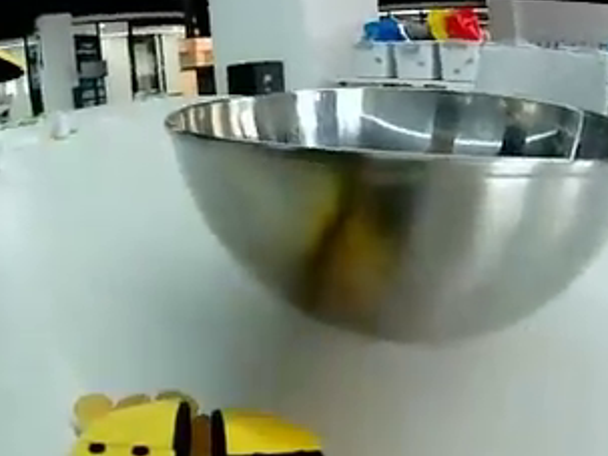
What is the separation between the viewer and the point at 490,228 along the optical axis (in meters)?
0.089

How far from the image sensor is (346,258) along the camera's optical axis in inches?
4.00

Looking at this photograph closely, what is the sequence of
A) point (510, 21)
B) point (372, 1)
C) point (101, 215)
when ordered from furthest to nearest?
point (510, 21) > point (372, 1) > point (101, 215)

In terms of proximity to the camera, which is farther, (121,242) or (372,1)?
(372,1)

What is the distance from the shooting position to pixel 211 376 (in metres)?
0.150

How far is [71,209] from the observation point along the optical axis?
13.00 inches

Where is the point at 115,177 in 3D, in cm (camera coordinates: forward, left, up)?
(43.1, 20.6, 5.5)

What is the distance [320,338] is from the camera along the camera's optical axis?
175 mm

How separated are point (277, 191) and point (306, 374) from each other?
0.279 feet

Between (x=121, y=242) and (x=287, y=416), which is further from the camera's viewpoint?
(x=121, y=242)

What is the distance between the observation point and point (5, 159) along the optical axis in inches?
22.77

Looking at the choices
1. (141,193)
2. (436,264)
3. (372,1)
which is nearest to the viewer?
(436,264)

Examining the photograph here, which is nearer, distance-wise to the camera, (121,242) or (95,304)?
(95,304)

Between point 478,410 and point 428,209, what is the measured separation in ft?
0.289

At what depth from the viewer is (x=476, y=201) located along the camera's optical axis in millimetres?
86

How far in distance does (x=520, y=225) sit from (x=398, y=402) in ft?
0.264

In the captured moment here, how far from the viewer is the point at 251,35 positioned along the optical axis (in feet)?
9.616

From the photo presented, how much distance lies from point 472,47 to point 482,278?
2.353 metres

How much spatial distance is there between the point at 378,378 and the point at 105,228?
0.229 metres

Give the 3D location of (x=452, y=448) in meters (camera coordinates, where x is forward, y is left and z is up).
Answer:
(0.117, -0.051, -0.069)

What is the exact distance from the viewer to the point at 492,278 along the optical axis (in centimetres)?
9.7

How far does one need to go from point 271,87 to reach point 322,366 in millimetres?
2827

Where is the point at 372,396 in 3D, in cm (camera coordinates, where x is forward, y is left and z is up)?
(14.2, -2.7, -5.9)
